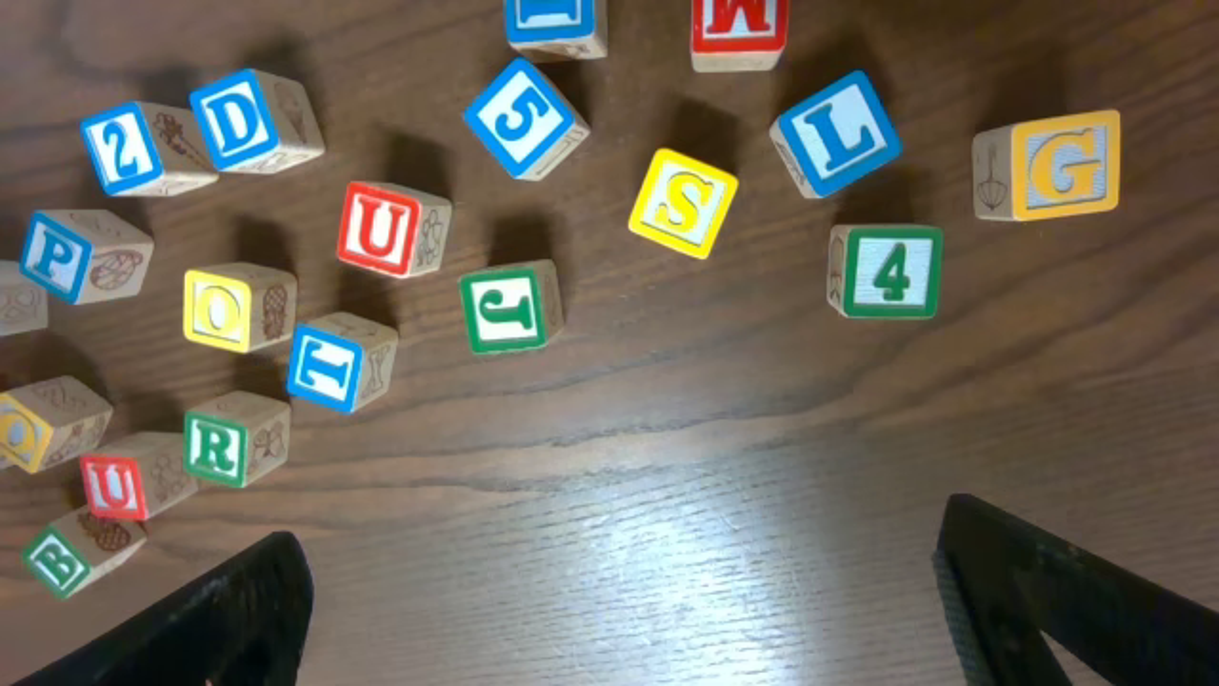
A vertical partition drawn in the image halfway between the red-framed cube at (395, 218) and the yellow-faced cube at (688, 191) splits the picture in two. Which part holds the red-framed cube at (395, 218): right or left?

left

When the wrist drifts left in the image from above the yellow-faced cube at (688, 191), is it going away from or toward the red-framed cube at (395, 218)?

toward

